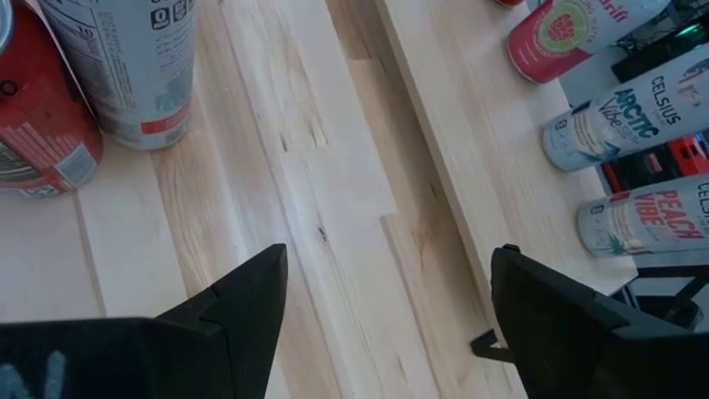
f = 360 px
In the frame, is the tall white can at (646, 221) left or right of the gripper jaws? right
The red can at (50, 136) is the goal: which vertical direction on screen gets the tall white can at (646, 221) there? up
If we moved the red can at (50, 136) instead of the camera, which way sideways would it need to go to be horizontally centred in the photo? right
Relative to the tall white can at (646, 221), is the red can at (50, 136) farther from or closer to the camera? closer
